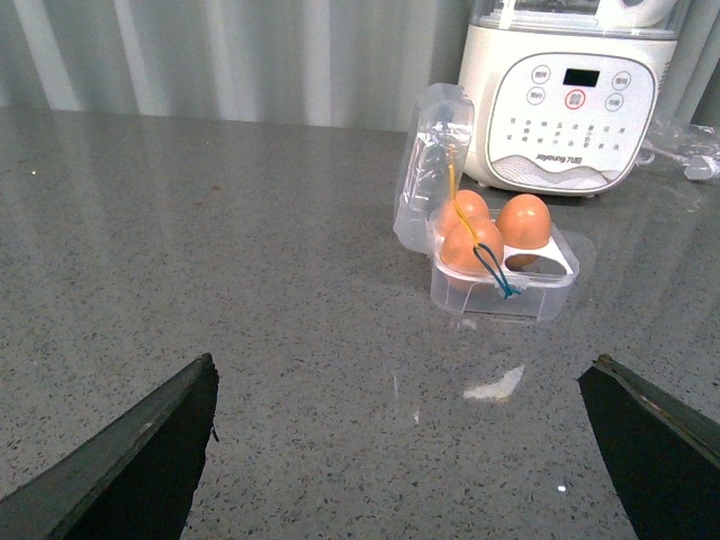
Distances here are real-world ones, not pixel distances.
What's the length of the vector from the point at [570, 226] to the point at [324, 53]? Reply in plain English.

18.3 inches

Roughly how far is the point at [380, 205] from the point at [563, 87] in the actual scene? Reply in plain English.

Approximately 8.4 inches.

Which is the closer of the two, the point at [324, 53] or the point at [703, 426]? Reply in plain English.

That's the point at [703, 426].

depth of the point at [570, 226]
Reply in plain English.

18.2 inches, roughly.

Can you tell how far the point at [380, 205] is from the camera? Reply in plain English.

About 19.0 inches from the camera.

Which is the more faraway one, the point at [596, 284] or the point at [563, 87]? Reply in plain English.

The point at [563, 87] sits farther back.

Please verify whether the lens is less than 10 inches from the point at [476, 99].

Nope

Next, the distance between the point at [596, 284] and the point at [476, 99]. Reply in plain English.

Roughly 9.2 inches in a straight line.

